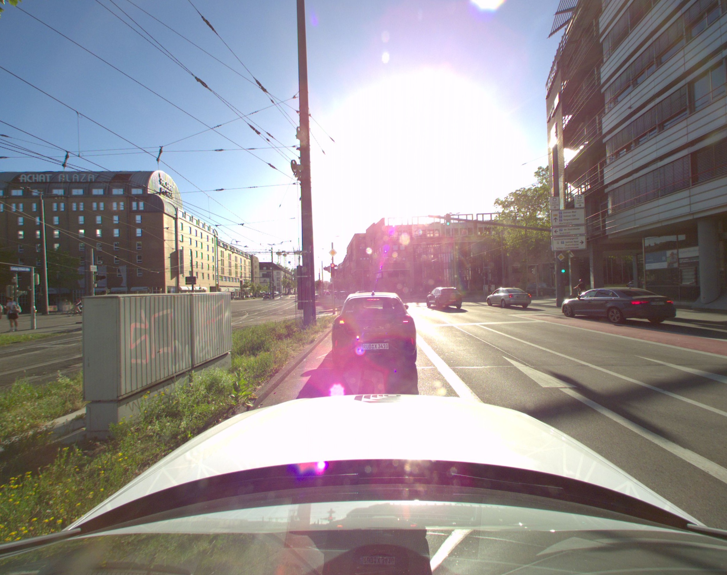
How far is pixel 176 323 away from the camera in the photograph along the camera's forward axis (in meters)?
3.94

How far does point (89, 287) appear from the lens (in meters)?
60.9

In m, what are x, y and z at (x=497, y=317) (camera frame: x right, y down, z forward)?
(6.66, 1.45, 13.88)

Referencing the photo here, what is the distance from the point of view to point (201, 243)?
80.7 meters

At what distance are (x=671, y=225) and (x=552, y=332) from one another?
12426 mm

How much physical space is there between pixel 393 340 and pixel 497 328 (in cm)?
625

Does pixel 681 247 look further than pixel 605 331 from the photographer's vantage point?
Yes

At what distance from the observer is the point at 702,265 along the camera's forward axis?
12625 millimetres

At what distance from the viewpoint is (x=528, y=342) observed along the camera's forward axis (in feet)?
24.9

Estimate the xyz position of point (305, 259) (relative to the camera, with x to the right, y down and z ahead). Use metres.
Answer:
(-2.20, -1.06, 10.98)

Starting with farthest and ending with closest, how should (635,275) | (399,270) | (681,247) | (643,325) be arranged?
(399,270) → (635,275) → (681,247) → (643,325)

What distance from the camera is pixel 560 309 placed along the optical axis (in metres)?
17.4

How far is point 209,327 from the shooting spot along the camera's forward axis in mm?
4664

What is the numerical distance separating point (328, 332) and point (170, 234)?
6994 cm

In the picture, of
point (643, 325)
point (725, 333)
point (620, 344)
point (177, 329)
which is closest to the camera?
point (177, 329)

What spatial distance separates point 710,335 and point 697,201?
336 inches

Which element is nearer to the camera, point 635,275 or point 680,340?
point 680,340

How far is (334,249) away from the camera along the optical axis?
18.4 m

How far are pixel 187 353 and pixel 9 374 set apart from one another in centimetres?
642

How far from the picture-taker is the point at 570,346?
6.99 meters

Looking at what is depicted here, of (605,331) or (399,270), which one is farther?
(399,270)

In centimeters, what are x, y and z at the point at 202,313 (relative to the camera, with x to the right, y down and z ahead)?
(-248, 40, 451)

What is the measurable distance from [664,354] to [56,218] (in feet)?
296
